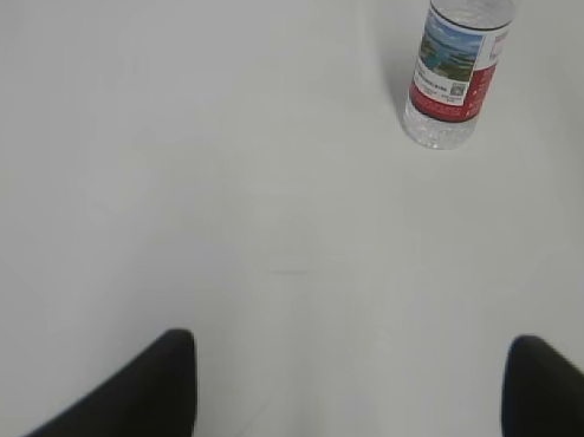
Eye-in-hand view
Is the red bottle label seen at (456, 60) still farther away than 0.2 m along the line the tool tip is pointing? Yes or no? Yes.
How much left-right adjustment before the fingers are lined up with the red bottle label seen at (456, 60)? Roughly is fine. Maybe 8 cm to the right.
